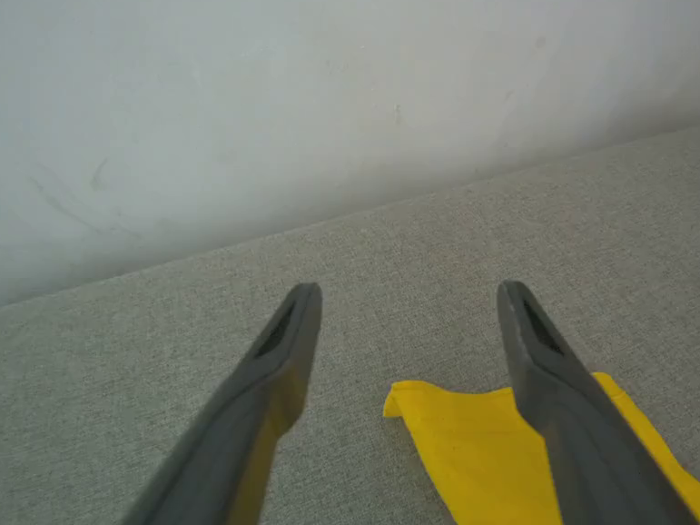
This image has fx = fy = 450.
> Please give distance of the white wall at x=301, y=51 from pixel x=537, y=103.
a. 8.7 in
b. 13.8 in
a
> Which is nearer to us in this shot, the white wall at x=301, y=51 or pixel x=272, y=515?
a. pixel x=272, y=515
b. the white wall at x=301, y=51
a
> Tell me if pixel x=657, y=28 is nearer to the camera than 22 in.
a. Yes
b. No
a
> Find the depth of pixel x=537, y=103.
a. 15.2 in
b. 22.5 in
a
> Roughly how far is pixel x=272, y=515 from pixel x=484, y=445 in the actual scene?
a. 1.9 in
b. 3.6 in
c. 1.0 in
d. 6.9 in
b
